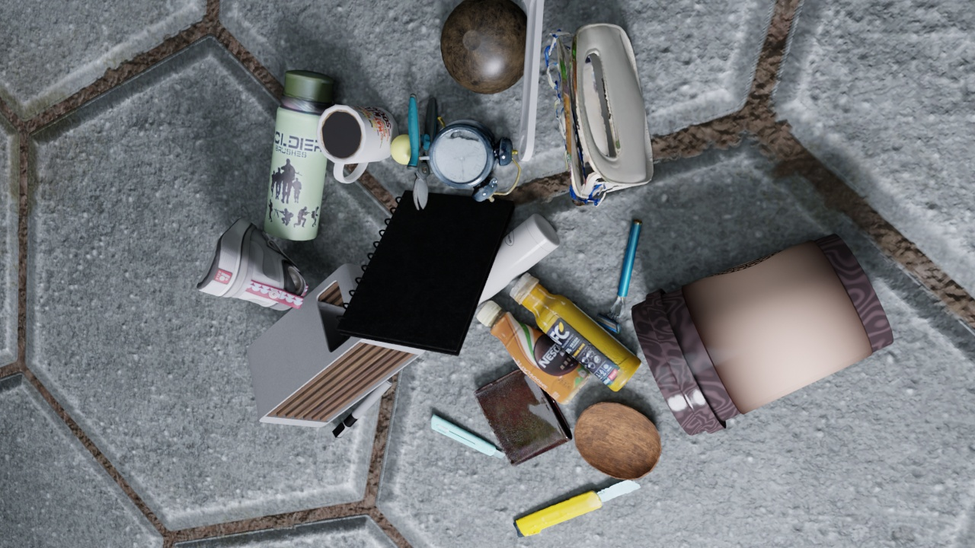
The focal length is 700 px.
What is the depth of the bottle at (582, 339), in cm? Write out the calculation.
Edge pixels: (513, 279), (630, 378)
Physical size across the view ~ 19.7 cm
Size in pixels = sqrt((630 - 513)**2 + (378 - 279)**2) = 153 px
Distance = focal length * physical size / size in pixels = 700 * 19.7 / 153 = 90.1 cm
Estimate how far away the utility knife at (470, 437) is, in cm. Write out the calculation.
Edge pixels: (430, 419), (503, 457)
Physical size across the view ~ 12.0 cm
Size in pixels = sqrt((503 - 430)**2 + (457 - 419)**2) = 82 px
Distance = focal length * physical size / size in pixels = 700 * 12.0 / 82 = 102.4 cm
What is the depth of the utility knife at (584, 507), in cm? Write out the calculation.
Edge pixels: (518, 530), (635, 482)
Physical size across the view ~ 17.6 cm
Size in pixels = sqrt((635 - 518)**2 + (530 - 482)**2) = 126 px
Distance = focal length * physical size / size in pixels = 700 * 17.6 / 126 = 97.8 cm
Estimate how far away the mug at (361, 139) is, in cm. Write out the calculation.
Edge pixels: (317, 132), (395, 132)
Physical size across the view ~ 10.6 cm
Size in pixels = 395 - 317 = 78 px
Distance = focal length * physical size / size in pixels = 700 * 10.6 / 78 = 95.1 cm
